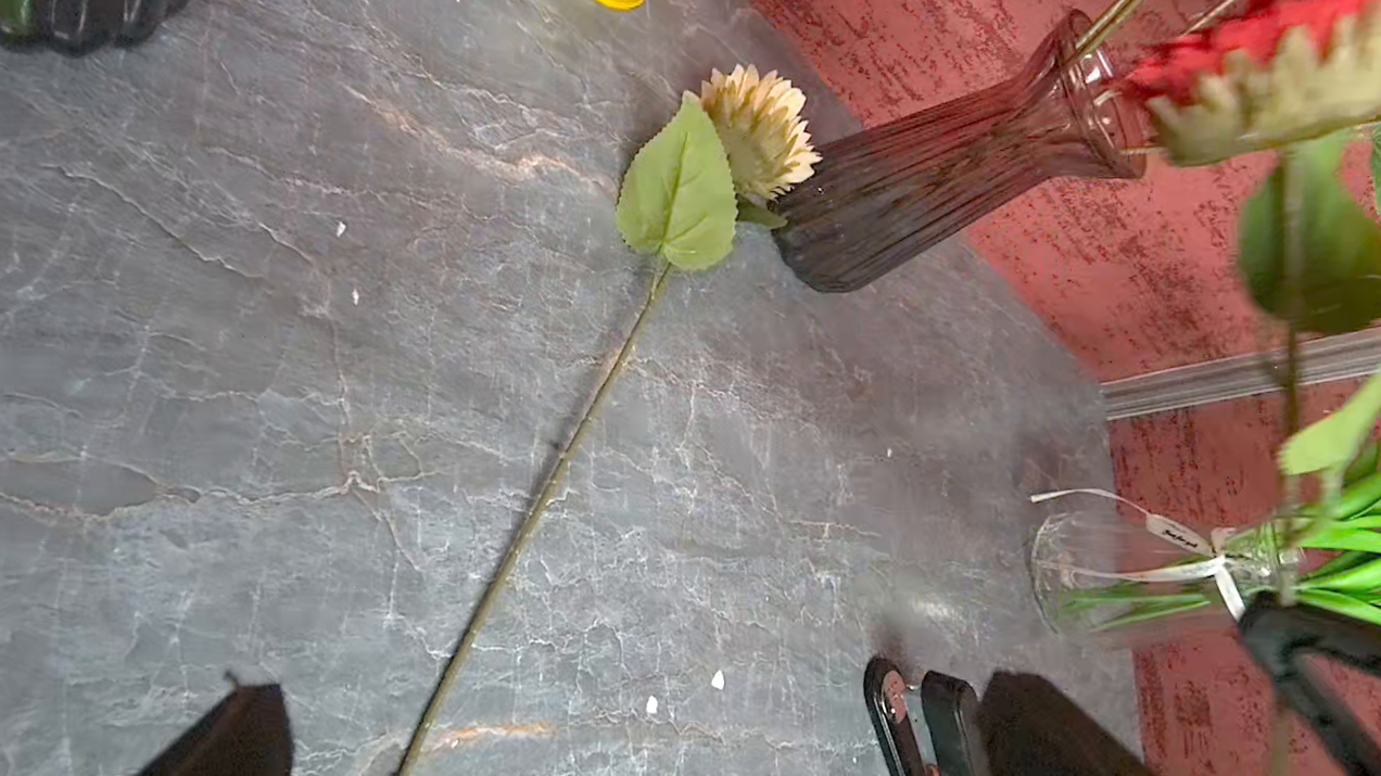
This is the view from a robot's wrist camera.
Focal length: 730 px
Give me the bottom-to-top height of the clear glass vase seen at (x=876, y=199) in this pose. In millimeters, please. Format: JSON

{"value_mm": 212}

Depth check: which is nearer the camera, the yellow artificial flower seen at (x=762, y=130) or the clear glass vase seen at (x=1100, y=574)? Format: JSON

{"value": "yellow artificial flower"}

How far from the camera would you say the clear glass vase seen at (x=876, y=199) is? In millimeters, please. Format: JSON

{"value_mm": 480}

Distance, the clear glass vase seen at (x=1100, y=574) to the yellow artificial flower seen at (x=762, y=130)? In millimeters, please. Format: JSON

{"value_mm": 472}

